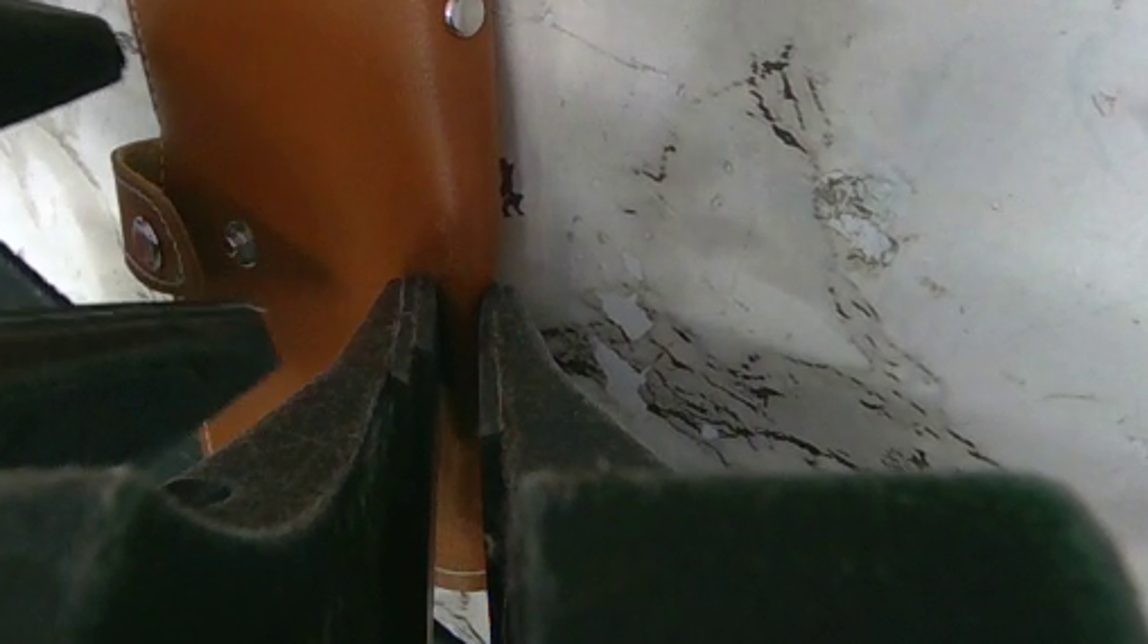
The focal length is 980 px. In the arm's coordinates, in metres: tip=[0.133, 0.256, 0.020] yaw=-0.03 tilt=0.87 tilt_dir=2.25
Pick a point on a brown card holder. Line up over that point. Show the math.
Brown card holder: at (310, 190)
Spot straight below the gripper: (505, 284)
Offset right in the picture ≈ -0.024 m
Offset up in the picture ≈ 0.015 m
Picture right, in the arm's axes = (cos(yaw), sin(yaw)) = (cos(-0.03), sin(-0.03)) = (1.000, -0.030)
Picture up, in the arm's axes = (-sin(yaw), cos(yaw)) = (0.030, 1.000)
Move = offset right × picture right + offset up × picture up = -0.024 × (1.000, -0.030) + 0.015 × (0.030, 1.000) = (-0.024, 0.016) m
New position = tip + move = (0.133, 0.256) + (-0.024, 0.016) = (0.109, 0.272) m
Length of the move = √((-0.024)² + 0.016²) = 0.029 m
Lined up before the move (within 0.02 m)? 0.029 ≥ 0.02, so no
